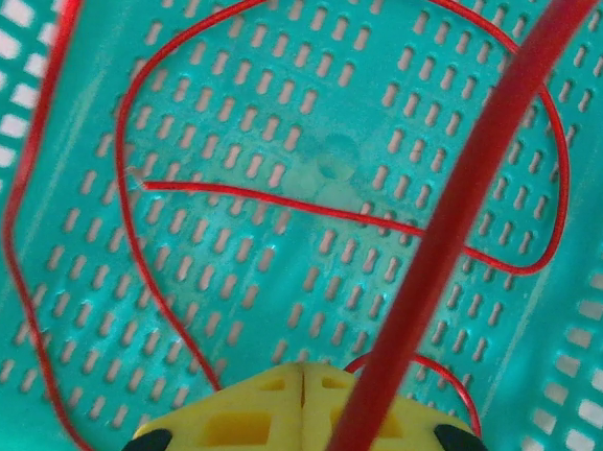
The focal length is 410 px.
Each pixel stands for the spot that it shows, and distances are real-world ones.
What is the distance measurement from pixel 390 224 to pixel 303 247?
0.033 meters

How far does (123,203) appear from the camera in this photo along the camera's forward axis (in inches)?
5.71

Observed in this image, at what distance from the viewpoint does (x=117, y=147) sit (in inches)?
5.81

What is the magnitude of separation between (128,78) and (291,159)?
66 mm

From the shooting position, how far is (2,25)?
116 millimetres

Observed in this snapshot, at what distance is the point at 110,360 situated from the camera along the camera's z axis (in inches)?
5.89

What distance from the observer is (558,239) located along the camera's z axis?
156mm

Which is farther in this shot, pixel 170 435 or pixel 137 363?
pixel 137 363

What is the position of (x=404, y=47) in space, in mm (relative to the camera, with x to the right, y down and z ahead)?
(39, -67, 156)

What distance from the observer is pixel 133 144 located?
0.150 m

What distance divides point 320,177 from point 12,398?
0.139m

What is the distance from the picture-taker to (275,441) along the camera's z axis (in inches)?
2.40

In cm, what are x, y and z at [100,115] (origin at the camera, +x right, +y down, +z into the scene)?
(-7.3, -4.0, 14.8)

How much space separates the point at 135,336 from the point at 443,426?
121 millimetres

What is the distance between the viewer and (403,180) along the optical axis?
158mm

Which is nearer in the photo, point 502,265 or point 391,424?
point 391,424

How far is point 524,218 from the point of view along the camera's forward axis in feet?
0.524

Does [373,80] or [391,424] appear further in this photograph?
[373,80]

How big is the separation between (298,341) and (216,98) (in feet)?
0.314

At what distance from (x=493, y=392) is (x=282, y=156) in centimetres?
12.2

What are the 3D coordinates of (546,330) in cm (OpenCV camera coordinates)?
(9.2, 3.9, 15.3)
